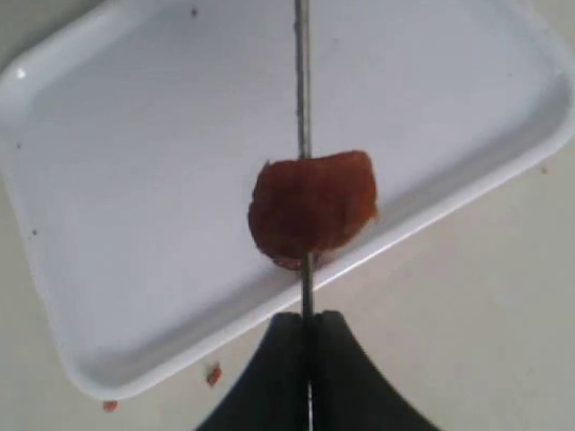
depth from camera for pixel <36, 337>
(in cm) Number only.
26.3
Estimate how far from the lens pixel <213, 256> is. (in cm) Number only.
24.9
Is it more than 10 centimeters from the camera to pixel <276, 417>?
No.
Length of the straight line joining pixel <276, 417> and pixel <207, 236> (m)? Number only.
0.180
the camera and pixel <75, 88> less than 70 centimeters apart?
Yes.
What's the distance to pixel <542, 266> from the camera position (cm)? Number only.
21.5
